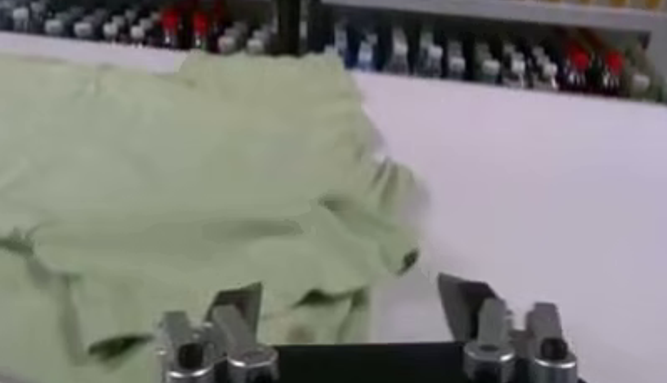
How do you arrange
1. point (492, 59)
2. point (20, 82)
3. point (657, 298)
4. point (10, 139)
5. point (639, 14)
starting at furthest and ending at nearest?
point (492, 59)
point (639, 14)
point (20, 82)
point (10, 139)
point (657, 298)

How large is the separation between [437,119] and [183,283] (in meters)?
0.287

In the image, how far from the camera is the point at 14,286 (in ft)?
0.932

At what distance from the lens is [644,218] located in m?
0.382

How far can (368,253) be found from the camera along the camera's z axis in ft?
1.028

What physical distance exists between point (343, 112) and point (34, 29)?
1.189m

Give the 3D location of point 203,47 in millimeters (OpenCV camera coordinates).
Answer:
(-314, -347, 1312)

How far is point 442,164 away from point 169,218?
0.208 meters

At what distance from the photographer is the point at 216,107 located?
473 mm

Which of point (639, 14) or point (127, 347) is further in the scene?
point (639, 14)

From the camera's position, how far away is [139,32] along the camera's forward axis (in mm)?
1324

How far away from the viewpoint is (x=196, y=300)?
279 mm

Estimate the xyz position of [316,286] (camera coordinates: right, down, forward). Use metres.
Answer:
(-0.009, 0.049, 0.288)

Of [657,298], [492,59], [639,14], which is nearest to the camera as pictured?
[657,298]

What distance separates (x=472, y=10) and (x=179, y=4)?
74.8 cm

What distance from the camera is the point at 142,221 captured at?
1.101 feet

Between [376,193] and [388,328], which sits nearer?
[388,328]

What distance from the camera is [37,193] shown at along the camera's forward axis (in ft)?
1.167

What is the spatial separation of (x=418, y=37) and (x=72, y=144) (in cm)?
113.8

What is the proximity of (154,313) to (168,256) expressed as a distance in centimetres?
4.6

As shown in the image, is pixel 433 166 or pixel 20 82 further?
pixel 20 82

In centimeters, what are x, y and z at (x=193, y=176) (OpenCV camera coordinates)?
(-9.8, -1.1, 38.3)

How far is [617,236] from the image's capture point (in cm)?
36.3
